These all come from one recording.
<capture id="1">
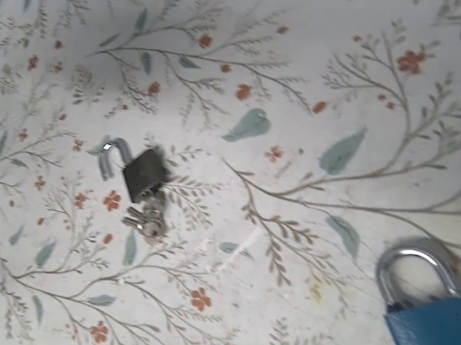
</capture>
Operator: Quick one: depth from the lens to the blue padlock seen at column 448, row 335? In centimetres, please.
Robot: The blue padlock seen at column 448, row 335 sits about 23.6 centimetres away.
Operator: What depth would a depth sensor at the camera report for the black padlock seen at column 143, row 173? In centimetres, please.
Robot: That's 32.4 centimetres.
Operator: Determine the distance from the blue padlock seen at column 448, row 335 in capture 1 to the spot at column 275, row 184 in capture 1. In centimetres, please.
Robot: Straight line: 11.0 centimetres.
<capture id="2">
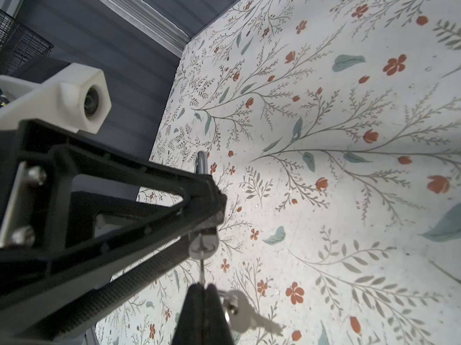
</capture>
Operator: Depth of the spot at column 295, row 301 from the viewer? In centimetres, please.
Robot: About 21.4 centimetres from the camera.
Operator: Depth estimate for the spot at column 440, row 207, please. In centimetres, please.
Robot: Maybe 16.7 centimetres.
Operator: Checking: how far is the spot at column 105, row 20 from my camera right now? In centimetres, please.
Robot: Looks like 55.0 centimetres.
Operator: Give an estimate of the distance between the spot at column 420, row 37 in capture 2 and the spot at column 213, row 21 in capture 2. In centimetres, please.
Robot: Somewhere around 47.5 centimetres.
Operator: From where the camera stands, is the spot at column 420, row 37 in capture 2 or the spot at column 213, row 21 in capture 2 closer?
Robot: Looks like the spot at column 420, row 37 in capture 2.
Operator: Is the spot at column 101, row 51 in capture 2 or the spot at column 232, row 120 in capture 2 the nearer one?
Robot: The spot at column 232, row 120 in capture 2, I think.
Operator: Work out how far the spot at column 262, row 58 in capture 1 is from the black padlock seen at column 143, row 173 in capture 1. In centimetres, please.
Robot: My estimate is 11.5 centimetres.
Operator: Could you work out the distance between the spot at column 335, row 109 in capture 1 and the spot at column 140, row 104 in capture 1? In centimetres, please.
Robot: I get 15.0 centimetres.
